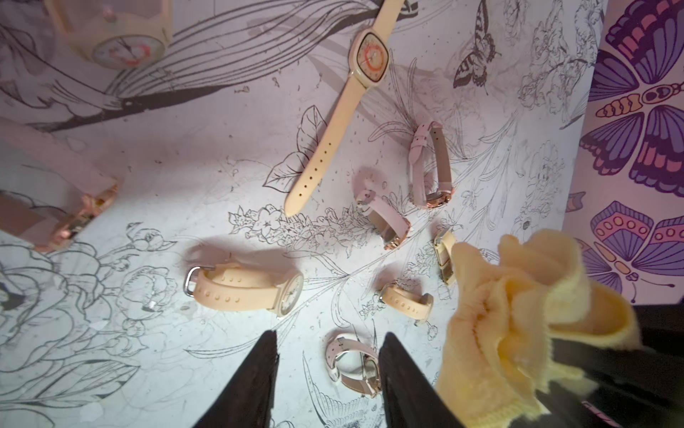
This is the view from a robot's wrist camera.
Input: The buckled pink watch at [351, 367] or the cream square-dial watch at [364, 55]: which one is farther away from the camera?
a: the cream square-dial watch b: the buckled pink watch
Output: b
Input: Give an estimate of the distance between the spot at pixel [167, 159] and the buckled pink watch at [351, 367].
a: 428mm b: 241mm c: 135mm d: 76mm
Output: b
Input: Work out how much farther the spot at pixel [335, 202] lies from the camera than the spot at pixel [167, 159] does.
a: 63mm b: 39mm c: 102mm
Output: a
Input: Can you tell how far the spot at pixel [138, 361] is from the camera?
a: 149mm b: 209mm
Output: a
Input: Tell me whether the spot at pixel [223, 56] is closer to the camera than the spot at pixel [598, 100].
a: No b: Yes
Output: b
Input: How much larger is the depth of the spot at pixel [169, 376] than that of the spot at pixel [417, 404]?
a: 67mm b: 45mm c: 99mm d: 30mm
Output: c
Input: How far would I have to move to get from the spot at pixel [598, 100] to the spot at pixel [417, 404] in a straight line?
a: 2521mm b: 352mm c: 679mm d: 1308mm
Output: c
